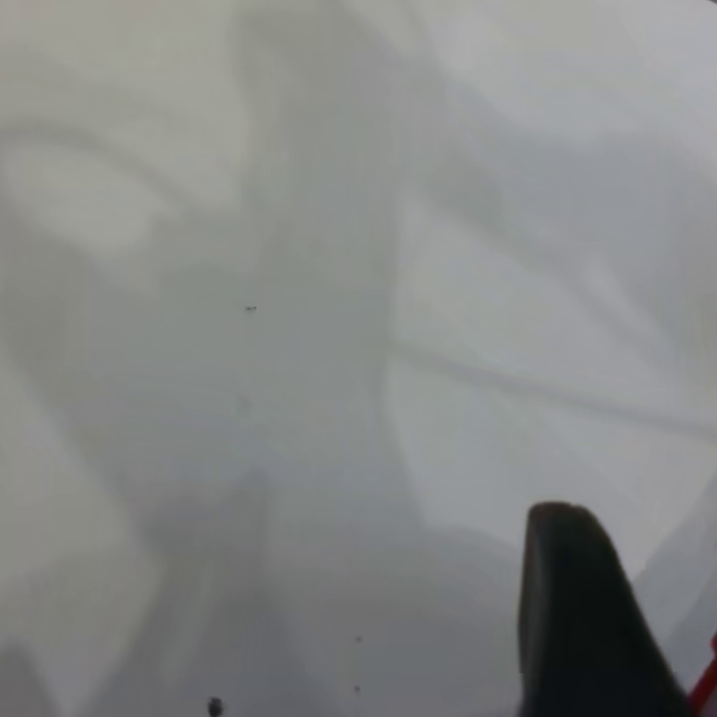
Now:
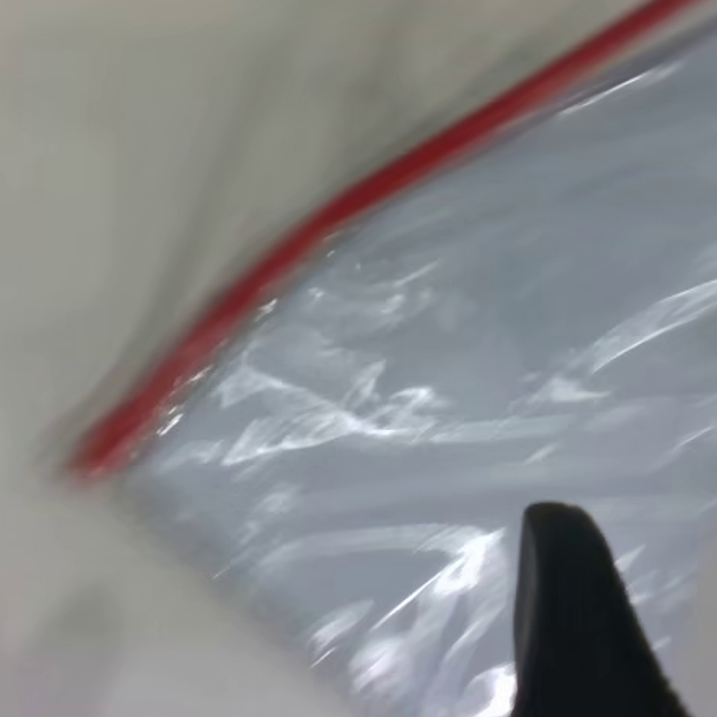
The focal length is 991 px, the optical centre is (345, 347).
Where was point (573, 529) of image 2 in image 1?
on the gripper
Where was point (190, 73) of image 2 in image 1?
out of view
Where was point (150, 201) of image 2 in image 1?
out of view
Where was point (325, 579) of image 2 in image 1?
out of view
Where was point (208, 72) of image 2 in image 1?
out of view
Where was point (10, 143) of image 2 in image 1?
out of view
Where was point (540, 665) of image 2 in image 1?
on the gripper
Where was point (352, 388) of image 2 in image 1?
out of view
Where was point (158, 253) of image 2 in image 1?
out of view
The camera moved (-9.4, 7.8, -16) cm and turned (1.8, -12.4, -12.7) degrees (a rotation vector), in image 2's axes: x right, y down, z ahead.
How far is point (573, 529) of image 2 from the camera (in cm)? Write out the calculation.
Match in image 1: it moves with the camera, so can't triangulate
Estimated depth ≈ 11.5 cm
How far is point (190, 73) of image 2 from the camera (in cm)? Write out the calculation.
Match in image 1: out of view, so can't triangulate
Estimated depth ≈ 31.7 cm
